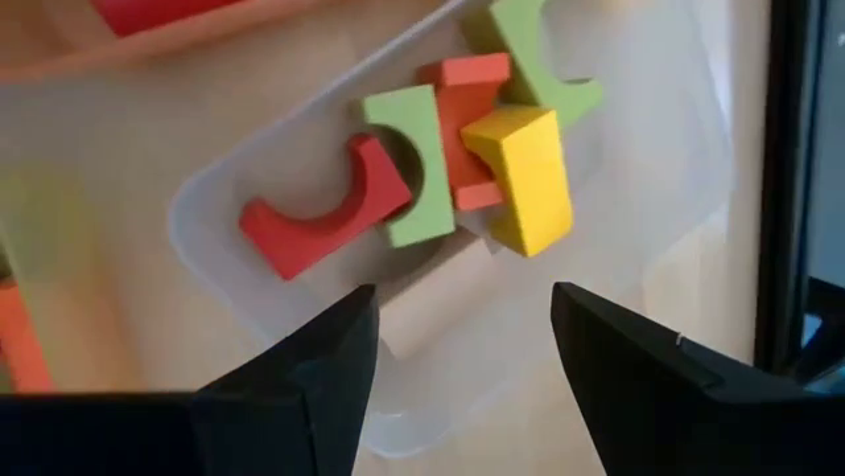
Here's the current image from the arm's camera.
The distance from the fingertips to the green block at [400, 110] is 9.0 cm.
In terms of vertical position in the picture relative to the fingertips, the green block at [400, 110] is further up.
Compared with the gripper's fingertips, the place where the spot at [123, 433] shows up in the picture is lower.
